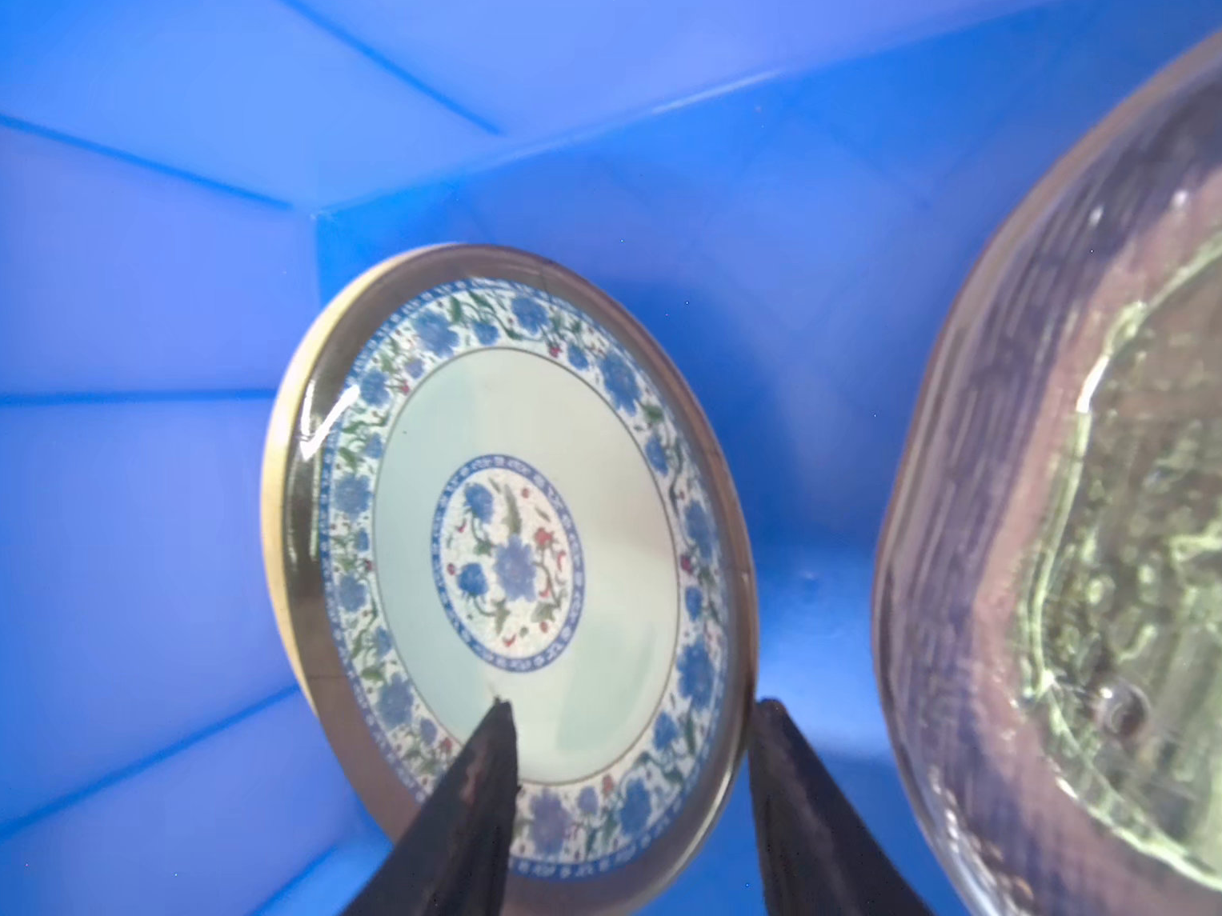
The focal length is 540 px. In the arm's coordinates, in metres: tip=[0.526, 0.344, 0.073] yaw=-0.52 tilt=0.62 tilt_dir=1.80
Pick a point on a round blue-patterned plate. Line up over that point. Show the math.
Round blue-patterned plate: pixel (506, 541)
Spot straight below the gripper: (683, 669)
Offset right in the picture ~ -0.052 m
Offset up in the picture ~ 0.021 m
Picture right, in the arm's axes = (cos(yaw), sin(yaw)) = (cos(-0.52), sin(-0.52)) = (0.868, -0.497)
Picture up, in the arm's axes = (-sin(yaw), cos(yaw)) = (0.497, 0.868)
Move = offset right * picture right + offset up * picture up = -0.052 * (0.868, -0.497) + 0.021 * (0.497, 0.868) = (-0.035, 0.044) m
Goal = tip + move = (0.526, 0.344) + (-0.035, 0.044) = (0.491, 0.388) m
Length of the move = sqrt((-0.035)**2 + 0.044**2) = 0.056 m
Lined up to begin with (within 0.02 m)? 0.056 >= 0.02, so no
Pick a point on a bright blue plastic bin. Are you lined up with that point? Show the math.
Bright blue plastic bin: pixel (164, 138)
Spot straight below the gripper: (683, 669)
Offset right in the picture ~ -0.134 m
Offset up in the picture ~ 0.121 m
Picture right, in the arm's axes = (cos(yaw), sin(yaw)) = (cos(-0.52), sin(-0.52)) = (0.868, -0.497)
Picture up, in the arm's axes = (-sin(yaw), cos(yaw)) = (0.497, 0.868)
Move = offset right * picture right + offset up * picture up = -0.134 * (0.868, -0.497) + 0.121 * (0.497, 0.868) = (-0.056, 0.172) m
Goal = tip + move = (0.526, 0.344) + (-0.056, 0.172) = (0.470, 0.516) m
Length of the move = sqrt((-0.056)**2 + 0.172**2) = 0.181 m
Lined up (within 0.02 m)? 0.181 >= 0.02, so no
